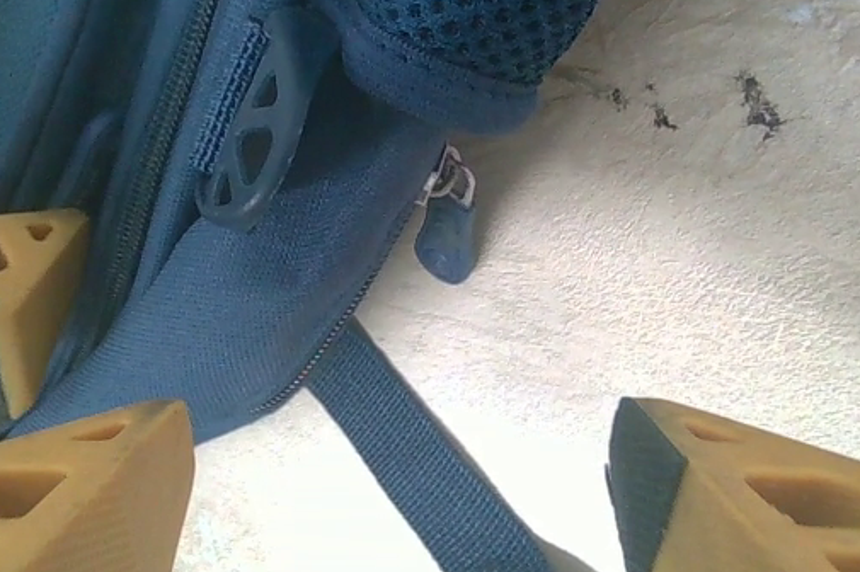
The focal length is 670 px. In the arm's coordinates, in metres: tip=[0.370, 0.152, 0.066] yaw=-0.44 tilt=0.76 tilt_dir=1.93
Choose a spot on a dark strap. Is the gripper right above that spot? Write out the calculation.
Dark strap: at (430, 467)
Where the gripper would land: (556, 359)
Error right in the picture ≈ -0.032 m
Error up in the picture ≈ -0.029 m
Picture right, in the arm's axes = (cos(yaw), sin(yaw)) = (cos(-0.44), sin(-0.44)) = (0.905, -0.426)
Picture up, in the arm's axes = (-sin(yaw), cos(yaw)) = (0.426, 0.905)
Move = error right × picture right + error up × picture up = -0.032 × (0.905, -0.426) + (-0.029) × (0.426, 0.905) = (-0.041, -0.013) m
New position = tip + move = (0.370, 0.152) + (-0.041, -0.013) = (0.329, 0.139) m
Length of the move = √((-0.041)² + (-0.013)²) = 0.043 m
Lined up (within 0.02 m)? 0.043 ≥ 0.02, so no
